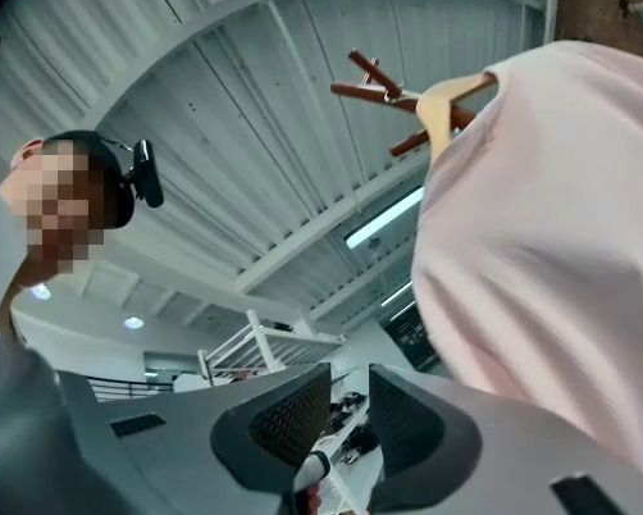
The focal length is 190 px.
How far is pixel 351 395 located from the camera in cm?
202.3

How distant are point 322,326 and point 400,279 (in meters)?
2.31

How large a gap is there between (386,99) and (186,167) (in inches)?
62.56

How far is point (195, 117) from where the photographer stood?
108.3 centimetres

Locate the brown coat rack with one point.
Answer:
[377, 89]

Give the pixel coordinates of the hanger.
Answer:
(454,94)

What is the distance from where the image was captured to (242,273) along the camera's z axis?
88.72 inches

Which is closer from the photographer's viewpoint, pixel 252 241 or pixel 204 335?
pixel 252 241

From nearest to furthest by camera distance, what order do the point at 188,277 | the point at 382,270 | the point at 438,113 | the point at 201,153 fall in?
the point at 438,113 < the point at 201,153 < the point at 188,277 < the point at 382,270

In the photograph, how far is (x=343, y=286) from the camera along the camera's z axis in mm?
3689

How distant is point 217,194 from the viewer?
5.098 ft

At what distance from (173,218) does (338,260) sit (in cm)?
220.7

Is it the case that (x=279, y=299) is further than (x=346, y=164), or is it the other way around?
(x=279, y=299)

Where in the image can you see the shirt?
(580, 255)

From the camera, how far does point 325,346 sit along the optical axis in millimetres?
2267

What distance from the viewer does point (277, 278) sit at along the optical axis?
2.64m

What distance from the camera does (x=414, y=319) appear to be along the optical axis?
5.57 metres

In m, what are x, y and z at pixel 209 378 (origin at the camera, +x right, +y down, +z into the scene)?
(-0.858, 0.872, 1.216)

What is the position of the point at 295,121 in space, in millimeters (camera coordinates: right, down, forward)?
(-233, -1082, 1394)

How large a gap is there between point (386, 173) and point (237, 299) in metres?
2.25
